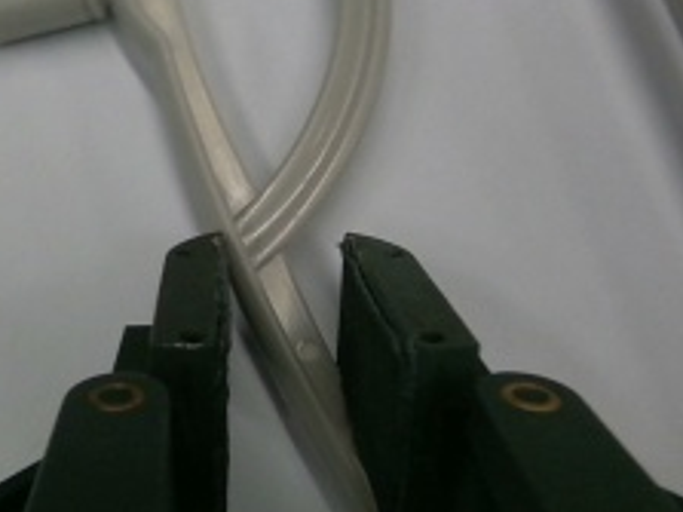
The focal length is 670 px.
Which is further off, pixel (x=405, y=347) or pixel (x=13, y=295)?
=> Pixel (x=13, y=295)
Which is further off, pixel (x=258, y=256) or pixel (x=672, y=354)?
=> Pixel (x=672, y=354)
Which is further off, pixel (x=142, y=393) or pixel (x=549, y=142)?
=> Pixel (x=549, y=142)
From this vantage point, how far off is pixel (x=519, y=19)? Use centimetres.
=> 13.6 centimetres
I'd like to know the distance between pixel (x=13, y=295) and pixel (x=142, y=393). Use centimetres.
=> 5.7 centimetres
